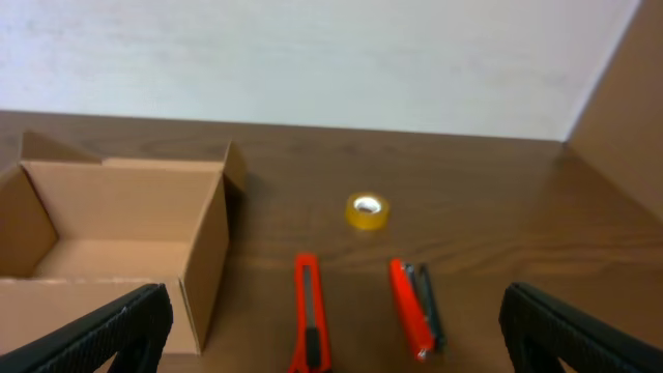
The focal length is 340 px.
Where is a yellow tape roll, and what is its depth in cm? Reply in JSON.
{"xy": [367, 208], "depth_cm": 45.2}
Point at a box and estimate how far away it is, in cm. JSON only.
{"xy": [114, 223], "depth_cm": 36.1}
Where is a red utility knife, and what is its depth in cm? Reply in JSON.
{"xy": [316, 356], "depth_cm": 28.1}
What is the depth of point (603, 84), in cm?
61.2
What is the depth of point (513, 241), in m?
0.433
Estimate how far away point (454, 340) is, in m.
0.315
